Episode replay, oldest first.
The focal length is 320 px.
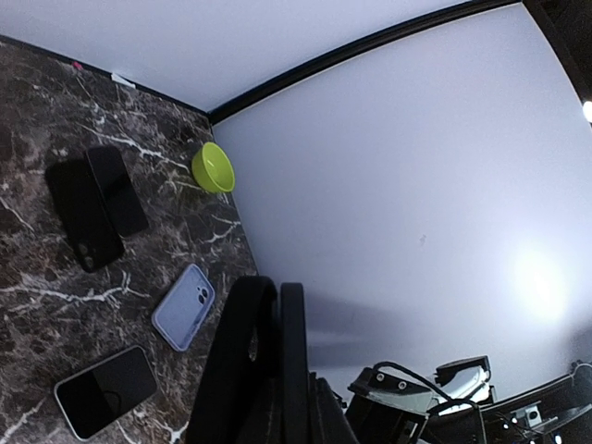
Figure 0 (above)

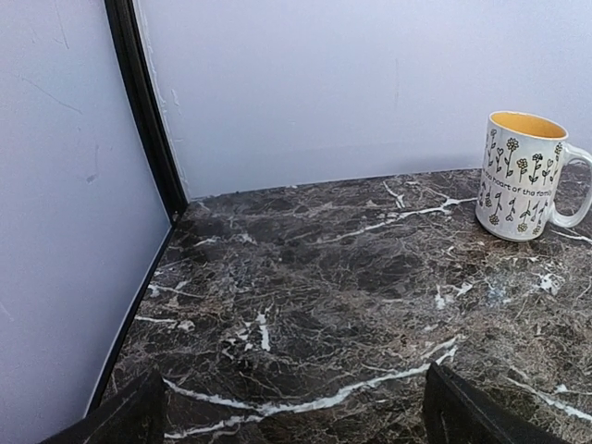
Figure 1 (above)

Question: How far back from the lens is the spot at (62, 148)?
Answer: 10.1 in

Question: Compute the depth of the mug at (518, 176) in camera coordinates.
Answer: 9.4 in

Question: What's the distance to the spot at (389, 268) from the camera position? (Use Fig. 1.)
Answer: 11.2 in

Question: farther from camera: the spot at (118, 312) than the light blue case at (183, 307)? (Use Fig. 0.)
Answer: no

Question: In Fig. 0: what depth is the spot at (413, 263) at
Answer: 27.7 in

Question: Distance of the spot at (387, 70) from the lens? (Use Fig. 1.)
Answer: 15.2 in

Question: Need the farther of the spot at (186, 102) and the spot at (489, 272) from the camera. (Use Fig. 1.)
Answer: the spot at (186, 102)

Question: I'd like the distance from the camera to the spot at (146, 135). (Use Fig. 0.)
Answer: 21.0 in

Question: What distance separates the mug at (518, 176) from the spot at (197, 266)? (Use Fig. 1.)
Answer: 13.2 in

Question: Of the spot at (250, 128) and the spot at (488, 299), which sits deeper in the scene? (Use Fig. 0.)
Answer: the spot at (250, 128)

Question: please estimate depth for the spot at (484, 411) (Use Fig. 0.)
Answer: 24.5 in

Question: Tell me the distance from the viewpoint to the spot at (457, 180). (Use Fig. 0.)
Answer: 26.0 in

